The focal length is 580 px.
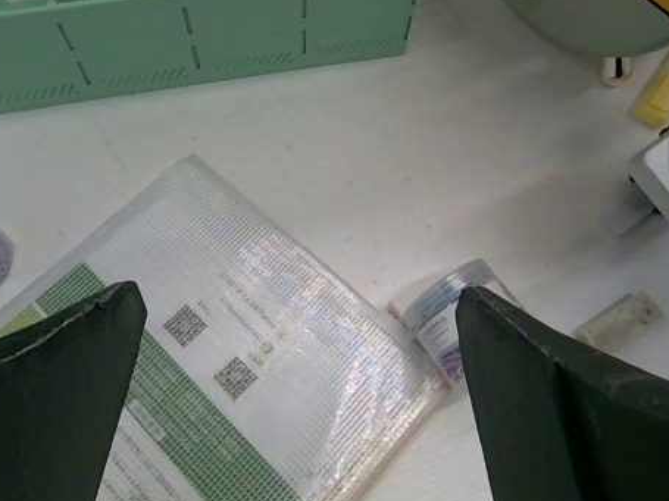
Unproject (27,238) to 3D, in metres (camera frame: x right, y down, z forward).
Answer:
(-0.206, -0.008, 0.380)

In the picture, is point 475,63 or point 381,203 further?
point 475,63

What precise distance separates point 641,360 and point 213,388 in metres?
0.27

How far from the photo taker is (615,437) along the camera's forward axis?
0.236 feet

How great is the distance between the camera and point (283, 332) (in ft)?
1.18

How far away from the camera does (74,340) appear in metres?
0.11

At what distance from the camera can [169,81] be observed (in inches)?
16.83

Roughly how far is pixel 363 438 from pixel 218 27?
0.935ft

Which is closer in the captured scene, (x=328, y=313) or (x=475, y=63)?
(x=328, y=313)

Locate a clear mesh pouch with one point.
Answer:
(241, 373)

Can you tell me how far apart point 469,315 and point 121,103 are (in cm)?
36.8

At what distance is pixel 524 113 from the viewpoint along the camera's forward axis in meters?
0.44

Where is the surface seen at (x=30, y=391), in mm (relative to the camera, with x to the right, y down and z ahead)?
(-50, 23, 94)

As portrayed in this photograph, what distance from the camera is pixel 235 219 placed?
0.39 m

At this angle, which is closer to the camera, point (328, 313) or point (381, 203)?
point (328, 313)

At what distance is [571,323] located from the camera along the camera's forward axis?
375mm

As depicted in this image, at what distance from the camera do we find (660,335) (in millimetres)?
375

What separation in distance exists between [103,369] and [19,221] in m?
0.31
